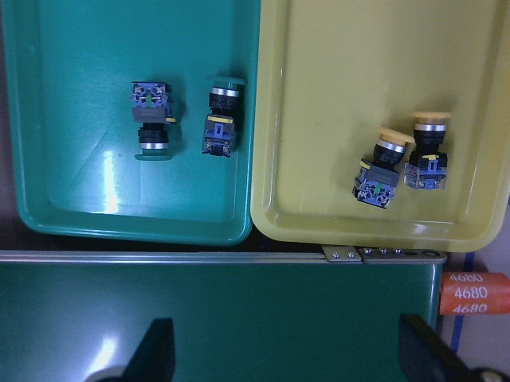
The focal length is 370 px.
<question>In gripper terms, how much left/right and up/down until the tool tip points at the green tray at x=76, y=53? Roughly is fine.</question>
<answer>21 cm to the left and 18 cm up to line up with the green tray at x=76, y=53.</answer>
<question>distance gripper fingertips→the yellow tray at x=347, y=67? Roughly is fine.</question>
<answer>roughly 33 cm</answer>
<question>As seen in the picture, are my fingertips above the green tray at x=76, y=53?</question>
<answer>No.</answer>
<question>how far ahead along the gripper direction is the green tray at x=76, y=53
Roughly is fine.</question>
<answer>Roughly 27 cm.</answer>
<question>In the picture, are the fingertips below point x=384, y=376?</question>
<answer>No.</answer>
